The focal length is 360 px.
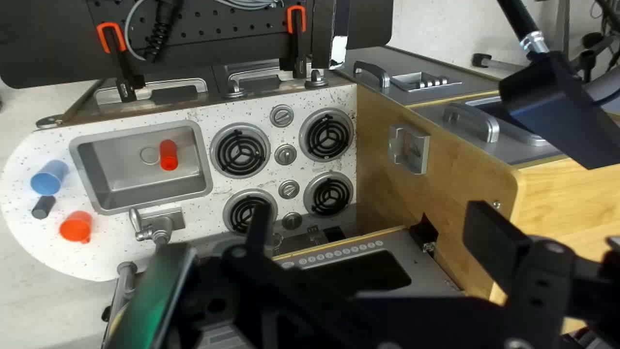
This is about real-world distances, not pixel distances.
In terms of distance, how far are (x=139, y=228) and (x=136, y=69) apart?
1.243ft

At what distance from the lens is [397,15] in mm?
1196

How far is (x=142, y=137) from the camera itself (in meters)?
0.773

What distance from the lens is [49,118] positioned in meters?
0.709

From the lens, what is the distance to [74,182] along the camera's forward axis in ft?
2.387

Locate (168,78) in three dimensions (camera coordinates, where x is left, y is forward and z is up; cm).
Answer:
(32.5, 81.7, 22.2)

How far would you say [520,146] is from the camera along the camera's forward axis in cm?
45.1

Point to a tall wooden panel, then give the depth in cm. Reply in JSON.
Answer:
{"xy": [426, 193], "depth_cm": 56.9}

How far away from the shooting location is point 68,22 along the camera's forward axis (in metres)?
0.452

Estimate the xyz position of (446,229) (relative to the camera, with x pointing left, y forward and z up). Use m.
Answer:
(-0.204, 0.533, -0.081)

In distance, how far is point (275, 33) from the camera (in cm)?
52.4

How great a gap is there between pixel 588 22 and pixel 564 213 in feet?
4.573

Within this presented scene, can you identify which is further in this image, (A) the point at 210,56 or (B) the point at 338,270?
(B) the point at 338,270

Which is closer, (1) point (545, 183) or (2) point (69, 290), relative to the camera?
(1) point (545, 183)

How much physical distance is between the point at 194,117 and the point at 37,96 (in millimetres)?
783

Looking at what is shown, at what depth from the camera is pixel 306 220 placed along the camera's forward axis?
0.868m

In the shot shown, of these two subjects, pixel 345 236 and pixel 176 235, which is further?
pixel 345 236

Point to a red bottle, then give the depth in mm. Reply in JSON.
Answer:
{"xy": [168, 155], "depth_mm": 750}

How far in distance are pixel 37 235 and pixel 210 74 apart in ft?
1.689
